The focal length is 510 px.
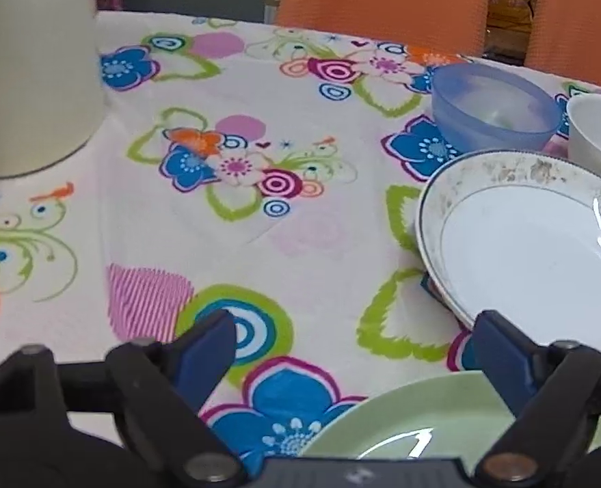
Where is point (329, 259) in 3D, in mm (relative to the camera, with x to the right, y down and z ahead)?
(15, 8, 270)

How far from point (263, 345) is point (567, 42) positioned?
2.881ft

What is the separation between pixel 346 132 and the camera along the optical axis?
355 mm

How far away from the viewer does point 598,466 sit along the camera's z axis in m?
0.054

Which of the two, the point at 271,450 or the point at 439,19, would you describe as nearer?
the point at 271,450

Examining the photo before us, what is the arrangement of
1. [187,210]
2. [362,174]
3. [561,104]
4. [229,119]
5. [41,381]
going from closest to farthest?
[41,381] < [187,210] < [362,174] < [229,119] < [561,104]

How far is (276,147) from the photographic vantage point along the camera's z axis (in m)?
0.337

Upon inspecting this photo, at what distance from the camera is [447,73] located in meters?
0.351

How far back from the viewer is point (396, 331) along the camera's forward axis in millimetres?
239

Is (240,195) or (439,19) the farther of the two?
(439,19)

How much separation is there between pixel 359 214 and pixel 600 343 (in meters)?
0.157

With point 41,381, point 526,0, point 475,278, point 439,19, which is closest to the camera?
point 41,381

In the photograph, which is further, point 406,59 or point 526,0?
point 526,0

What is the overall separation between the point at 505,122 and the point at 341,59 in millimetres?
167

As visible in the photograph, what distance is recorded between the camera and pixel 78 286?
0.794 feet

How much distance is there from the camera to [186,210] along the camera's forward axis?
0.286m

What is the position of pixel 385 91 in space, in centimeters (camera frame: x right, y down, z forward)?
(6.9, -12.6, 40.2)

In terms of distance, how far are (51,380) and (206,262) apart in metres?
0.177

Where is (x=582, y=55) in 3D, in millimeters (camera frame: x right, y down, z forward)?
(534, -355, 813)

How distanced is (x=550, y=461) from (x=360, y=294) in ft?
0.636

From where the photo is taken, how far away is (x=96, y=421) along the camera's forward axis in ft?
0.623

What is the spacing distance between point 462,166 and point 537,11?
2.360 ft

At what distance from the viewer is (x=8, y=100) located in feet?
0.847
